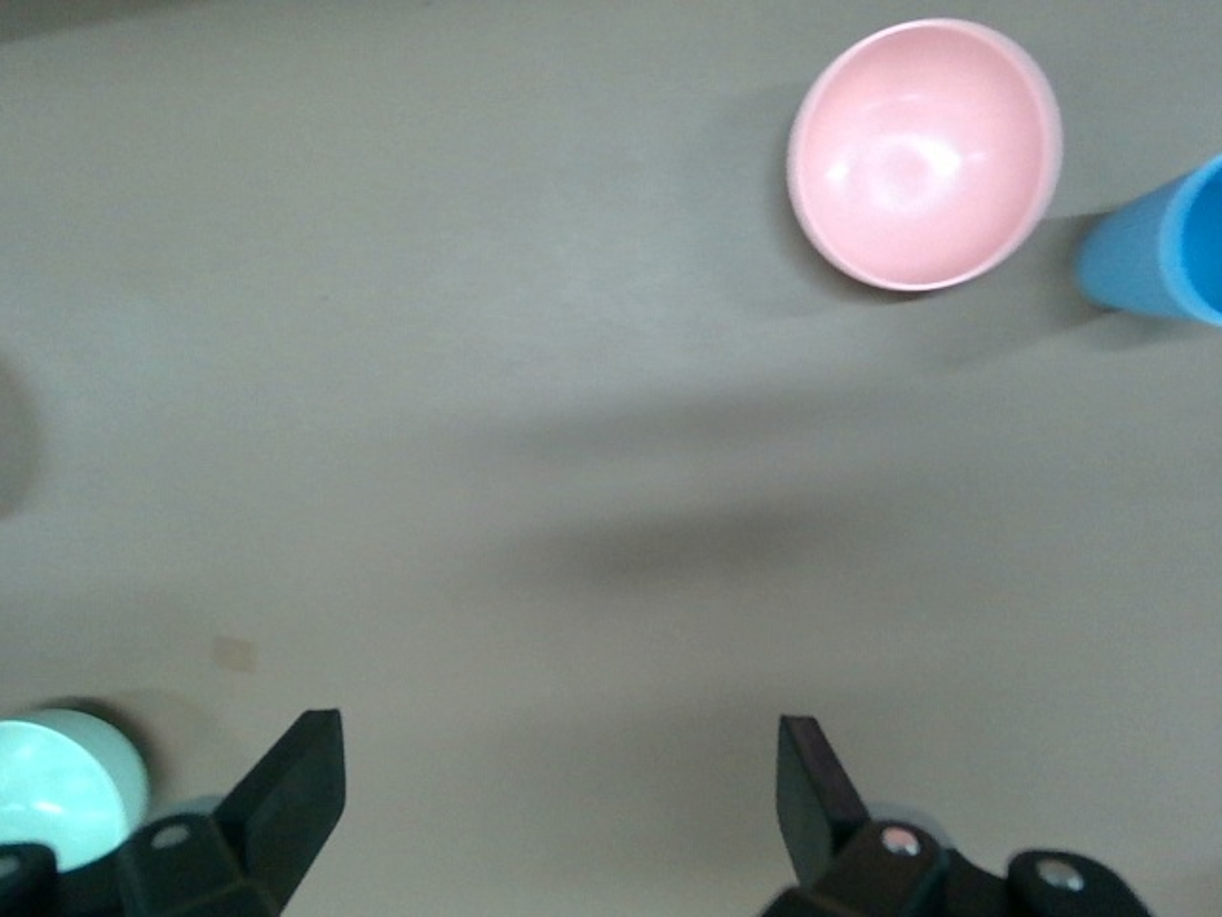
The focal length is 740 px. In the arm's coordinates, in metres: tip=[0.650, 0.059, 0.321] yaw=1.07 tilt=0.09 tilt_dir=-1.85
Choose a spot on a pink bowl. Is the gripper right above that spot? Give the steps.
Pink bowl: at (927, 134)
Spot straight below the gripper: (636, 486)
Offset right in the image ≈ 0.169 m
Offset up in the image ≈ 0.209 m
Image right, in the arm's axes = (cos(yaw), sin(yaw)) = (cos(1.07), sin(1.07)) = (0.480, 0.877)
Image up, in the arm's axes = (-sin(yaw), cos(yaw)) = (-0.877, 0.480)
Move = offset right * image right + offset up * image up = 0.169 * (0.480, 0.877) + 0.209 * (-0.877, 0.480) = (-0.102, 0.249) m
Target = tip + move = (0.650, 0.059) + (-0.102, 0.249) = (0.548, 0.308) m
Distance to move = sqrt((-0.102)^2 + 0.249^2) = 0.269 m
Lined up (within 0.02 m)? 0.269 >= 0.02, so no
